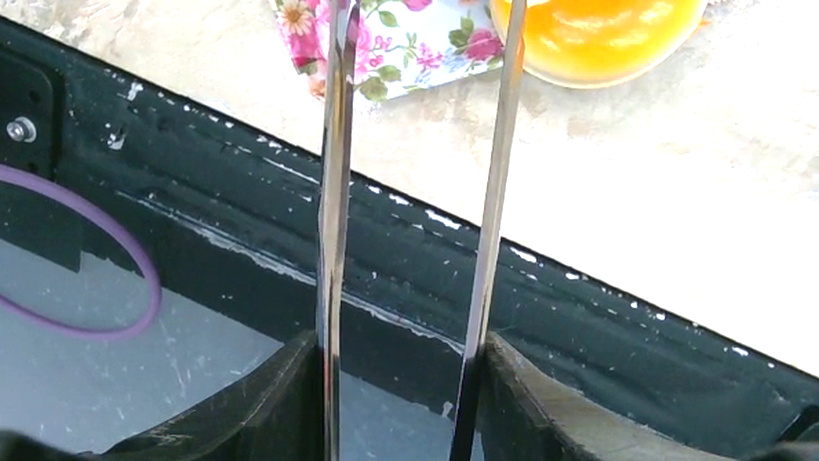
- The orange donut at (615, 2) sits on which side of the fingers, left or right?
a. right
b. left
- a
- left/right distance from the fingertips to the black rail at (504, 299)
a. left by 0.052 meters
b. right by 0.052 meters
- b
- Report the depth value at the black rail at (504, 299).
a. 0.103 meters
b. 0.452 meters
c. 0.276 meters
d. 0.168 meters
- c
